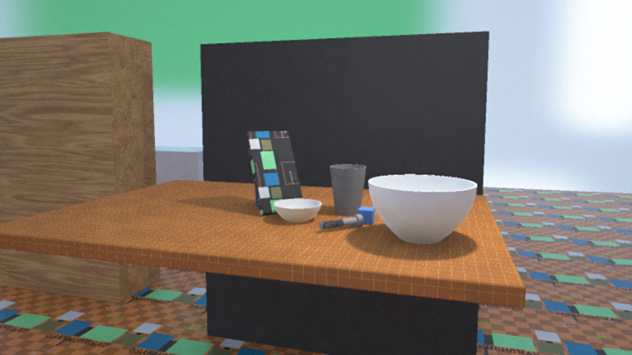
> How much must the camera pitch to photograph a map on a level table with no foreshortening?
Approximately 81 deg.
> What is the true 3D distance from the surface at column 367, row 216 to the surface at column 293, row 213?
Approximately 6 inches.
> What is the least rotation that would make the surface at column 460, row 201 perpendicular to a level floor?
Approximately 11 deg.
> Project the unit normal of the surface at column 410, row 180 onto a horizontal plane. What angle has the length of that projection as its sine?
Approximately 85 deg.
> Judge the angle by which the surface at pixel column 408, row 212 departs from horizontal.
Approximately 69 deg.
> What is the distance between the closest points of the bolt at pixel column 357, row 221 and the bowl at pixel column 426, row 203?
Approximately 2 inches.
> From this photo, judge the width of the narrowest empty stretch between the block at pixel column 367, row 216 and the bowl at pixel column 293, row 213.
Approximately 3 inches.
